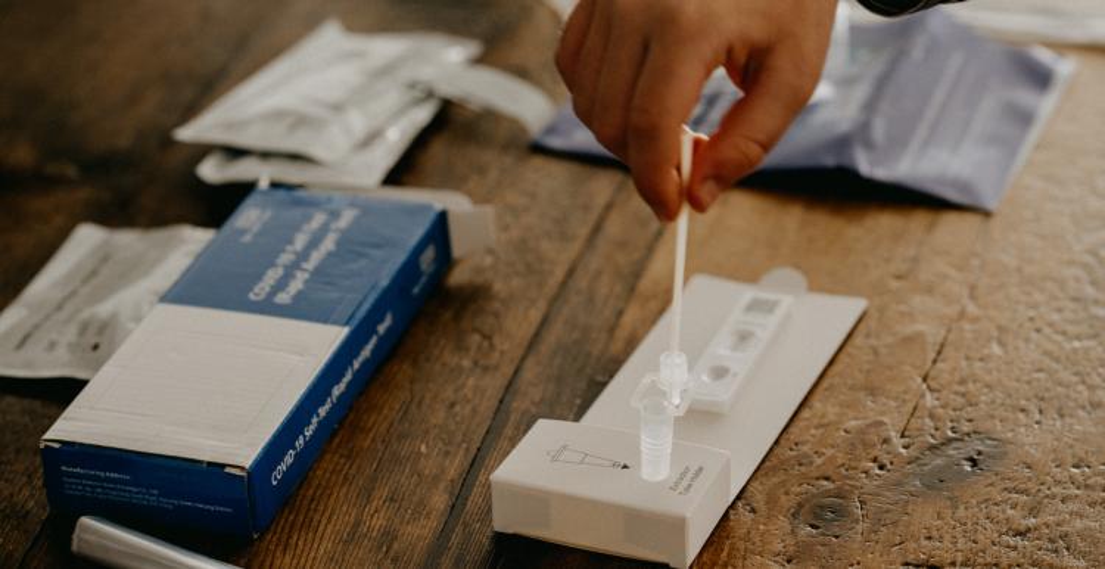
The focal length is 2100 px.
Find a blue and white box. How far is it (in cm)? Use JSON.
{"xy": [249, 361], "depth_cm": 62.4}
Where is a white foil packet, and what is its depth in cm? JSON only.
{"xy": [326, 92], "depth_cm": 80.7}
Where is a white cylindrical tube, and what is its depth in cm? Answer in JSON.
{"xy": [656, 438], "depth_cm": 57.2}
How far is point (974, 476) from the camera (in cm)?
60.3
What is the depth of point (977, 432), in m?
0.62
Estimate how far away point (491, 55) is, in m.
0.88
